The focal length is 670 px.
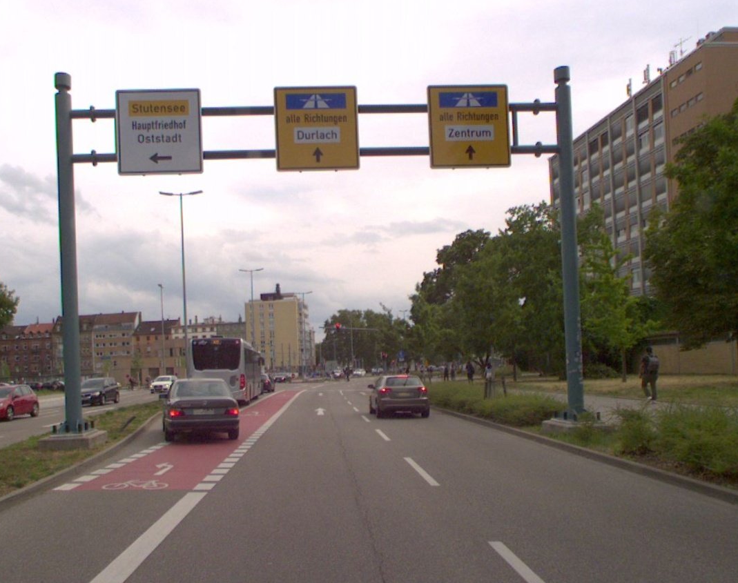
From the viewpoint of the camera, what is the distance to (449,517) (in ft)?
22.5

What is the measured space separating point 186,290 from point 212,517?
112 ft

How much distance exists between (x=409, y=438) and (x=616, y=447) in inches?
195

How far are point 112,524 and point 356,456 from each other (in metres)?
5.99

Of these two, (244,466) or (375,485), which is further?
(244,466)

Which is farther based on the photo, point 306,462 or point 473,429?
point 473,429

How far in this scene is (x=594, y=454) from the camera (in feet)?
37.2

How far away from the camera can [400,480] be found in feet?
30.3

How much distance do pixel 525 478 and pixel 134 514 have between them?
5.26 metres

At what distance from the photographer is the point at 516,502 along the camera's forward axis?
7582 millimetres

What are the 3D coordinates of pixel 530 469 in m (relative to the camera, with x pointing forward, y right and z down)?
(10.11, 2.39, 2.66)

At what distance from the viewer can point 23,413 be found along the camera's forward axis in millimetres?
26968

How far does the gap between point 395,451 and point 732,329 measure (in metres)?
22.3

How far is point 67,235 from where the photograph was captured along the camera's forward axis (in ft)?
44.3

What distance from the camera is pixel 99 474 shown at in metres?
9.70

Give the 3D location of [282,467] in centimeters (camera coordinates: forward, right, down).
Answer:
(1056, -144, 283)

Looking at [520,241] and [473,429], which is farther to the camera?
[520,241]

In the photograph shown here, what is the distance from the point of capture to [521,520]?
21.7ft

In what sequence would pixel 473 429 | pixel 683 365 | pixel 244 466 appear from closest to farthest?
pixel 244 466, pixel 473 429, pixel 683 365

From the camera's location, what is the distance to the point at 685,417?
33.9 ft

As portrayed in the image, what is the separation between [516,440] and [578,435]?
1575 mm

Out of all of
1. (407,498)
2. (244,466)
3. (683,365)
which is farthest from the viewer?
(683,365)

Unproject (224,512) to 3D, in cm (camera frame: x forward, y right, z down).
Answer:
(698, -160, 238)
